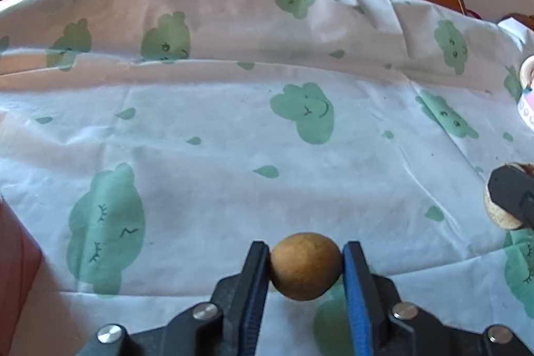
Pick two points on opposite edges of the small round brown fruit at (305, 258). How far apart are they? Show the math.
Actual span ≈ 2.5 cm
Endpoints: (305, 232), (305, 301)
Apparent span = 301 - 232 = 69 px
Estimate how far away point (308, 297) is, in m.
0.107
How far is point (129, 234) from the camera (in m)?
0.128
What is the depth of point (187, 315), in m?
0.074
